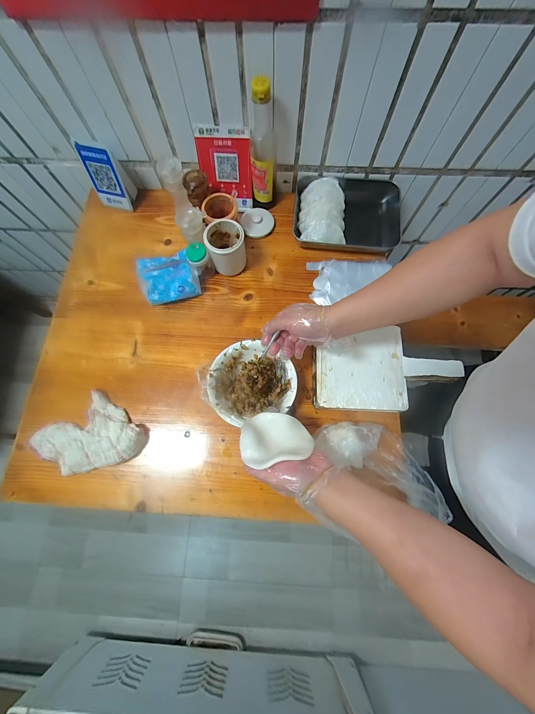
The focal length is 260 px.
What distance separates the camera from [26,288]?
1259 mm

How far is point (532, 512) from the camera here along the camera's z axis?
0.240m

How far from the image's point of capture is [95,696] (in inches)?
29.98

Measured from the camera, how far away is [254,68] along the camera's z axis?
47.0 cm

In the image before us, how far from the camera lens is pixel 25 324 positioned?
4.517 feet

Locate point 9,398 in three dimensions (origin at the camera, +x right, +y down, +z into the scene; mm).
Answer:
(-1198, 190, 1225)

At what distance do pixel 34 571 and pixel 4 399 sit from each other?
29.10 inches

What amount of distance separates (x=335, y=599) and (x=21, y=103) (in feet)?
5.623

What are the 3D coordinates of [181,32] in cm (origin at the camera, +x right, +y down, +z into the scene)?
(-14.1, -52.9, 43.0)

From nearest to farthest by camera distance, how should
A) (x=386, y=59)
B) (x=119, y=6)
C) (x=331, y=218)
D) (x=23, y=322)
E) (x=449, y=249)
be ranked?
(x=449, y=249) → (x=119, y=6) → (x=386, y=59) → (x=331, y=218) → (x=23, y=322)

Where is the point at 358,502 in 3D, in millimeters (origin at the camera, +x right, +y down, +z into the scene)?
(115, 185, 335)

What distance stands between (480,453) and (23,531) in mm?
1661

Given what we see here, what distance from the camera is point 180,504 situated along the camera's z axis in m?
0.506

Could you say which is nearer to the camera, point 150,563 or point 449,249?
point 449,249

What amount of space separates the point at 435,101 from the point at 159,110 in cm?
55.5

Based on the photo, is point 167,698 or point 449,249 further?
point 167,698

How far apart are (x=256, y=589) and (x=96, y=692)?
0.535 metres

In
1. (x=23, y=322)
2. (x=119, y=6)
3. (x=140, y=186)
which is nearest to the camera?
(x=119, y=6)

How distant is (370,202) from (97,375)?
31.33 inches

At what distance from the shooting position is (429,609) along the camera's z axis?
0.268m

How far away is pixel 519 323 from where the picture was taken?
0.897 meters

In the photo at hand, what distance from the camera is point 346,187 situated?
67.3cm

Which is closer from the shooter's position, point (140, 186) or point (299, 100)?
point (299, 100)
